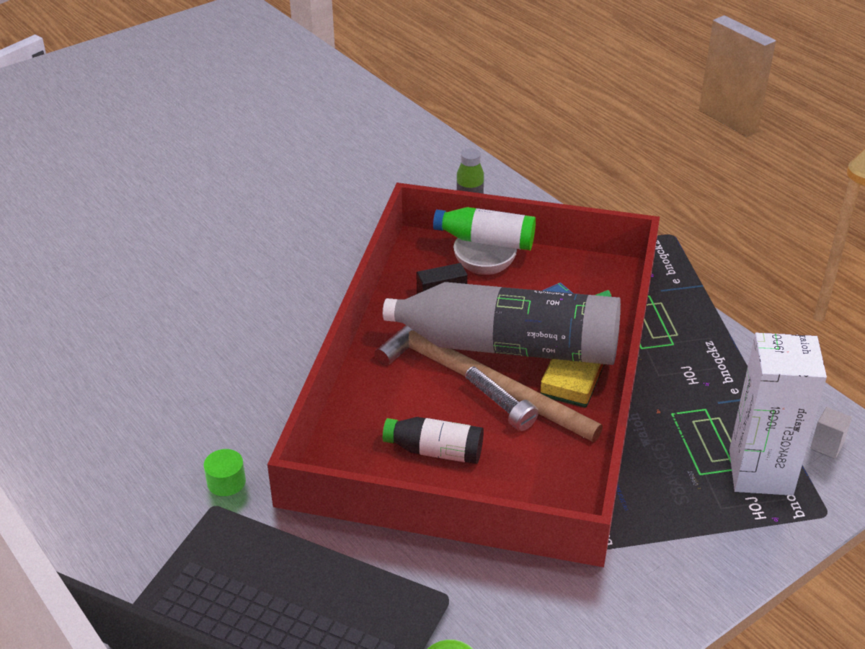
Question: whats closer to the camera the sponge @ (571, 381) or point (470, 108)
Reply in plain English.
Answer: The sponge @ (571, 381) sits closer.

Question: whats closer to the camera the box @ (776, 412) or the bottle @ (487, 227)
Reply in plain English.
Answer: The box sits closer.

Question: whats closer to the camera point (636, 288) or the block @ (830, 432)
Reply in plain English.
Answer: The block @ (830, 432) sits closer.

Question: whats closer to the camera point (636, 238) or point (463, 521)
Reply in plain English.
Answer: Point (463, 521) sits closer.

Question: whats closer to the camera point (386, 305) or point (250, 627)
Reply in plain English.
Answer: Point (250, 627) sits closer.

